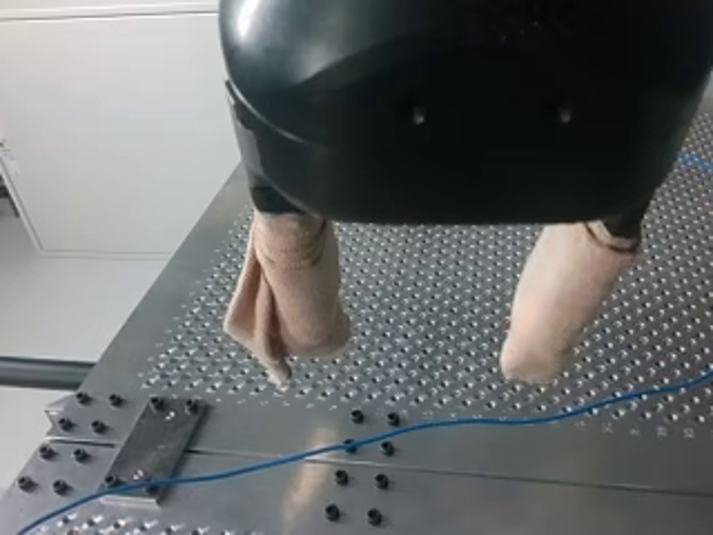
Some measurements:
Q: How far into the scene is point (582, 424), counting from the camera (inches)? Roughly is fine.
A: That's 20 inches.
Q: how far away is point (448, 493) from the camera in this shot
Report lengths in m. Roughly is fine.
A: Approximately 0.48 meters.
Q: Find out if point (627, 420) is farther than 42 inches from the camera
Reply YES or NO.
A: NO
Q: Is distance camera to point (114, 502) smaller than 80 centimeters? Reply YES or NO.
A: YES
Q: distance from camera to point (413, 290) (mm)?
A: The depth is 681 millimeters.
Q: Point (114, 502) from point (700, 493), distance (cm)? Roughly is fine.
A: Best guess: 42 centimeters.
